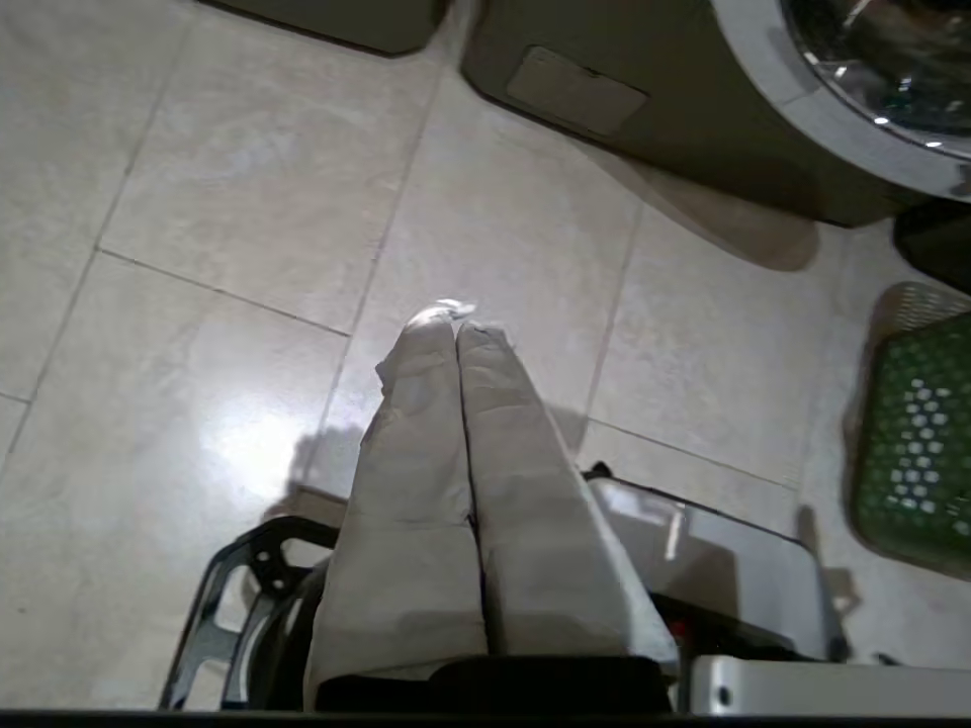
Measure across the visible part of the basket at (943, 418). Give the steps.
True size ≈ 32.0 cm
Opposite edges: (943, 320), (943, 571)
Size in the image = 571 - 320 = 251 px
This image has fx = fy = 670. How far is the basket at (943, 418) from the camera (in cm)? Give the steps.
Distance = focal length × true size / size in the image = 670 × 32.0 / 251 = 85.4 cm
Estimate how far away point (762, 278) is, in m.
0.967
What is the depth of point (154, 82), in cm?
87.2
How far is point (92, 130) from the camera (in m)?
0.852
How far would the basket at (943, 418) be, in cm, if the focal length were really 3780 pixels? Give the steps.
Distance = focal length × true size / size in the image = 3780 × 32.0 / 251 = 481.9 cm
